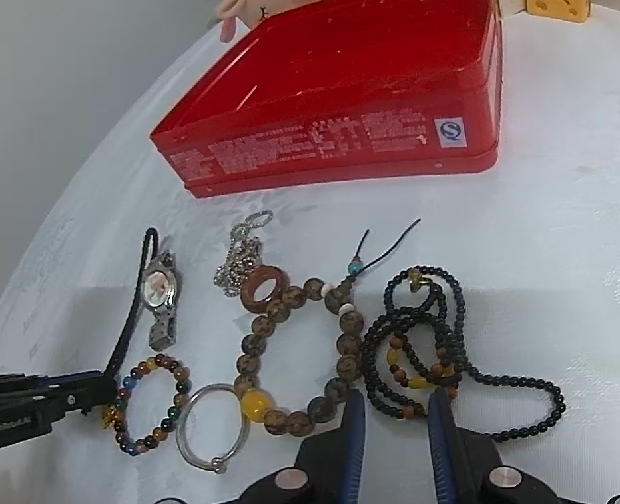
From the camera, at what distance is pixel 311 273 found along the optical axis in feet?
0.739

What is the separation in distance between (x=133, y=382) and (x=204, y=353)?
6.0cm

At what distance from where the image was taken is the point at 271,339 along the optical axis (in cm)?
20.9

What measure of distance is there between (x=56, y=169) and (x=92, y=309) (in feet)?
3.480

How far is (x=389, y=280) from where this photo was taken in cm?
19.9

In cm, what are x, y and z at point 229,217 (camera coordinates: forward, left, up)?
(29.5, 5.9, 2.5)

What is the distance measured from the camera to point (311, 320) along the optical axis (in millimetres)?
205

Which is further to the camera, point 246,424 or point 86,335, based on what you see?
point 86,335

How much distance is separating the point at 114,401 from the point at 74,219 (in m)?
0.337

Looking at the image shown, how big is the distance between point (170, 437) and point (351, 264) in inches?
5.38

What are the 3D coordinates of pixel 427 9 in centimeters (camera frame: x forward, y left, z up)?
(34.6, -10.3, 24.6)

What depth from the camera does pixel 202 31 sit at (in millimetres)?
1514

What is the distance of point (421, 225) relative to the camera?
0.212 meters

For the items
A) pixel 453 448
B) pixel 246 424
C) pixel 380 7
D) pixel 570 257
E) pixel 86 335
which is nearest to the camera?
pixel 453 448

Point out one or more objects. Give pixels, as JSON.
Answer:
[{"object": "wooden ring", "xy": [262, 291]}, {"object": "silver chain", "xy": [239, 258]}, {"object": "brown bead bracelet", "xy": [296, 355]}, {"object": "black bead necklace", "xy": [442, 348]}]

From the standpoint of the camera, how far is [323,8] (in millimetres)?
385

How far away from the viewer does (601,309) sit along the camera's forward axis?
139mm

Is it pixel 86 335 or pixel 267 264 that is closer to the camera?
pixel 267 264
